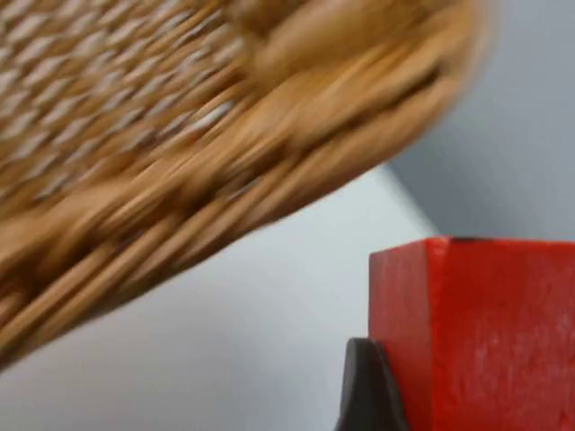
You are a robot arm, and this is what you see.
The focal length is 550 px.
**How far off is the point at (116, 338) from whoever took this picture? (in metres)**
0.264 metres

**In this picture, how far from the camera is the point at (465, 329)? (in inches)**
3.4 inches

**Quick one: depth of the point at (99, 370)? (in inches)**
10.0 inches

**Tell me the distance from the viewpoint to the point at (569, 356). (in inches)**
3.4 inches

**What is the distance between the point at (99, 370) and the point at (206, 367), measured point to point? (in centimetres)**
5.3 centimetres

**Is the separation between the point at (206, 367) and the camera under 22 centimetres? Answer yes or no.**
no

